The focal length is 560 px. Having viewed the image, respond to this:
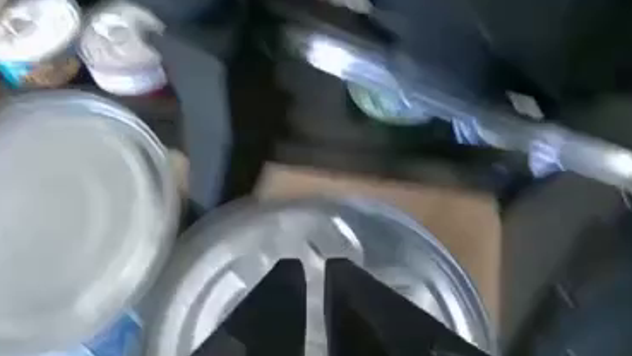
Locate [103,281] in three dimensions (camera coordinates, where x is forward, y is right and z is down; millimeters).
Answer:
(143, -57, 28)

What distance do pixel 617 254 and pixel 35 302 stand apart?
13.8cm

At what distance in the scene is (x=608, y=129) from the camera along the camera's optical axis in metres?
0.13

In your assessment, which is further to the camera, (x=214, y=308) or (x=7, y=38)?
(x=7, y=38)

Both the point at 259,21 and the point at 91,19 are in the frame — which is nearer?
the point at 259,21

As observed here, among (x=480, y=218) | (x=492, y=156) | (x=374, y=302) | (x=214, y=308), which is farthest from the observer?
(x=492, y=156)

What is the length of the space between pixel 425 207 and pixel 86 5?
0.40 metres

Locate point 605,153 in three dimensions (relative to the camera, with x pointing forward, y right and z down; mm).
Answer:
(132, 65, -6)

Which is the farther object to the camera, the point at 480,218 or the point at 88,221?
the point at 480,218

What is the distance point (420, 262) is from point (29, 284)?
0.10m

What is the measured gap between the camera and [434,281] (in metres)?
0.14

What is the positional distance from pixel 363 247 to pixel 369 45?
0.05 metres

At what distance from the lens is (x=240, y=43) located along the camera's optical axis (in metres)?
0.14

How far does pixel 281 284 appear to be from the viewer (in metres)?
0.09

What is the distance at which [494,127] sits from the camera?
13.8 cm

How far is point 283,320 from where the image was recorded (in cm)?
7.6

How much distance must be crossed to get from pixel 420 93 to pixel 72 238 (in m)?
0.10

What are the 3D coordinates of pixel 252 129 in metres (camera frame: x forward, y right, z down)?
(0.163, -0.019, -0.014)

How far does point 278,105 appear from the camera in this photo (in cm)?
17.6

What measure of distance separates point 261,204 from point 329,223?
0.02 meters

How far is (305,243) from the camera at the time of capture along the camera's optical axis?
0.15 m

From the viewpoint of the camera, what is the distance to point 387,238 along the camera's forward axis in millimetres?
147

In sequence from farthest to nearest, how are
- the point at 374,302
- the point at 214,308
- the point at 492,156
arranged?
1. the point at 492,156
2. the point at 214,308
3. the point at 374,302
